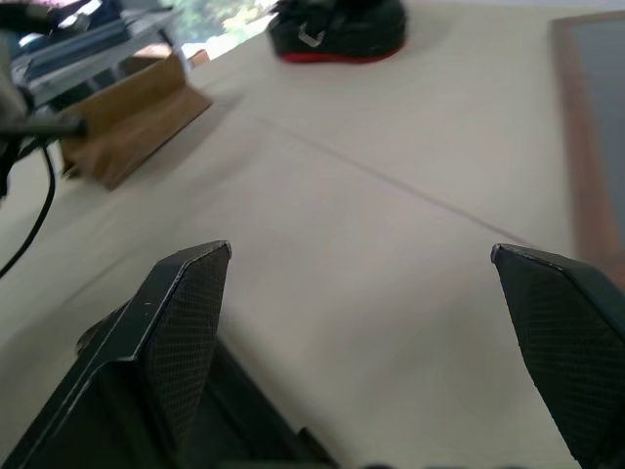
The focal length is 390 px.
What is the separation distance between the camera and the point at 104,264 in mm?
368

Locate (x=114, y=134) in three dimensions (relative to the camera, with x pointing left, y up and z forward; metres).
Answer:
(0.252, 0.130, 0.500)

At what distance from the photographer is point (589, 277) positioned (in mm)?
72

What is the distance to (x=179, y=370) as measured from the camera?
6.8 cm

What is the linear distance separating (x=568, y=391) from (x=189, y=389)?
0.07 m

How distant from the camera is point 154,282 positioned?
7.1 centimetres

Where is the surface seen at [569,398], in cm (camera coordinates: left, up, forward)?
(-4.9, -3.1, 7.1)

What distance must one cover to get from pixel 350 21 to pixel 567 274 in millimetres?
541

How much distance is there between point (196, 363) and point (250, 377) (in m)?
0.18

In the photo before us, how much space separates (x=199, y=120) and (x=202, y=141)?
0.07 m

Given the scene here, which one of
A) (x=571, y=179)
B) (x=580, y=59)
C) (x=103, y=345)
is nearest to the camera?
(x=103, y=345)

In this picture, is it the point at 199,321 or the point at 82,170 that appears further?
the point at 82,170

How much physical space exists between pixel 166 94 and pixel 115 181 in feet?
0.54

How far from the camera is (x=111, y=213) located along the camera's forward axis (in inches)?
17.09

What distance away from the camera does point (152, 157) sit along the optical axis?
0.51 m

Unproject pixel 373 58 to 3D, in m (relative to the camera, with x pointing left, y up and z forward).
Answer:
(-0.093, 0.248, 0.542)

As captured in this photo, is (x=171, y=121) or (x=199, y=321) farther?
(x=171, y=121)

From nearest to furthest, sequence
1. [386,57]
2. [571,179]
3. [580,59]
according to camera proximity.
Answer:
[571,179]
[580,59]
[386,57]

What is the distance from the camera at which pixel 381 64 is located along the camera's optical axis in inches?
20.79

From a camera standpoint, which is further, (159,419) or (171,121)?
(171,121)

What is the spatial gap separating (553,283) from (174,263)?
0.07 meters

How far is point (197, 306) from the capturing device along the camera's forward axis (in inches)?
3.07

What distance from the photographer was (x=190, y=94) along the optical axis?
579 millimetres
